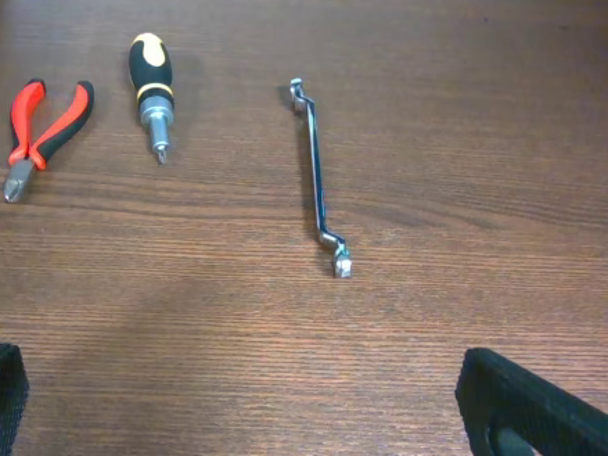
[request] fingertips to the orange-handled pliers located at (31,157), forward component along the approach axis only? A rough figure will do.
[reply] Roughly 0.19 m
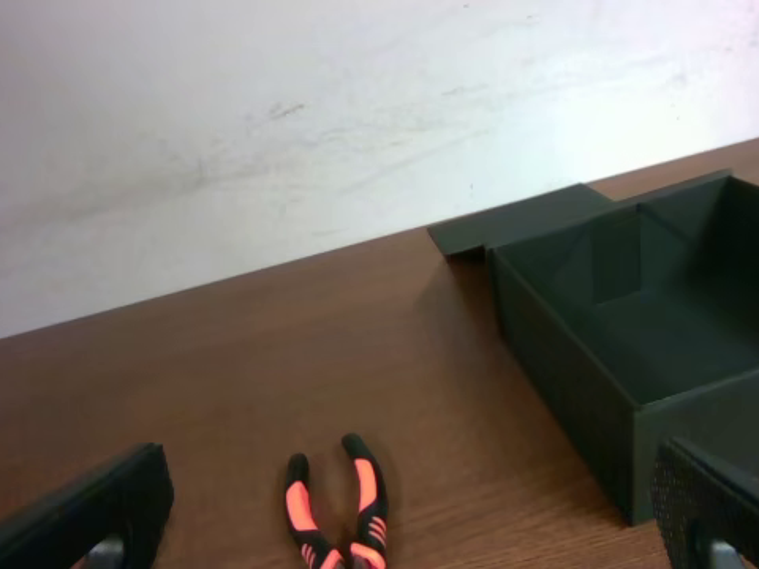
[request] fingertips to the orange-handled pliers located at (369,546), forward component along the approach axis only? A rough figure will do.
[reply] Roughly 0.10 m
